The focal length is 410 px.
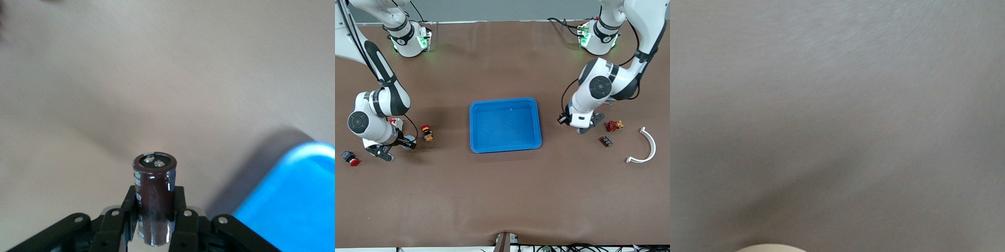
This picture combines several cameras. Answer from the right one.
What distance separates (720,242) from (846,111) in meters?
0.081

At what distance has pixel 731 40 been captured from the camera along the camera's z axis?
169mm

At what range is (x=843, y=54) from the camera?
0.576ft

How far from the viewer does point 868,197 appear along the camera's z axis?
0.183m

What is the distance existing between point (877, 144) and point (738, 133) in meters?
0.060

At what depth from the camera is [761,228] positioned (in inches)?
7.04

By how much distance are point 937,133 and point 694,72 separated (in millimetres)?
106

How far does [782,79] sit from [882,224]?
0.256 ft

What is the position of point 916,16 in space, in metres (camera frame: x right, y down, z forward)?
(0.032, -0.044, 0.178)

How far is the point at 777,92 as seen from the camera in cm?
17.4

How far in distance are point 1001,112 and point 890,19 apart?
6.3 centimetres

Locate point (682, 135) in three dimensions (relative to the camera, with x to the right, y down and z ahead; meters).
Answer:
(-0.066, 0.004, 0.170)

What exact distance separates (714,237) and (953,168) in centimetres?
11.0

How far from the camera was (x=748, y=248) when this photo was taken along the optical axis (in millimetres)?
144

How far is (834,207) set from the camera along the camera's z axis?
0.597ft

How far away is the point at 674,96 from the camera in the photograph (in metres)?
0.168

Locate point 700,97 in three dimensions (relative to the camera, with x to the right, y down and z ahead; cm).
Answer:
(-5.8, -1.2, 17.0)

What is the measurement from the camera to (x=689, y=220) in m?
0.174
